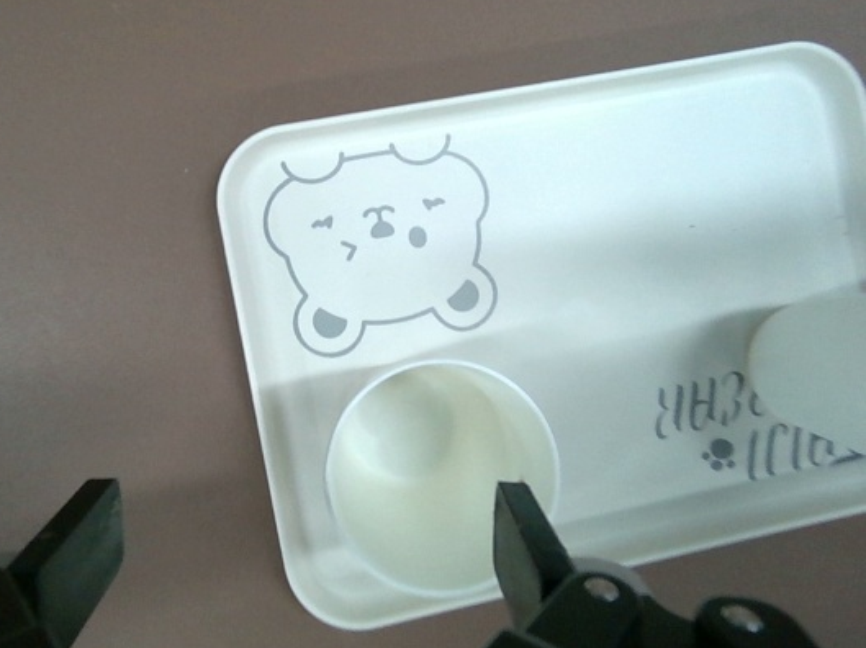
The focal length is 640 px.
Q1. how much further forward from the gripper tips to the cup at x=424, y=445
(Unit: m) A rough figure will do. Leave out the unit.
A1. 0.12

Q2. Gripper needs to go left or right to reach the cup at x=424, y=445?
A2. right

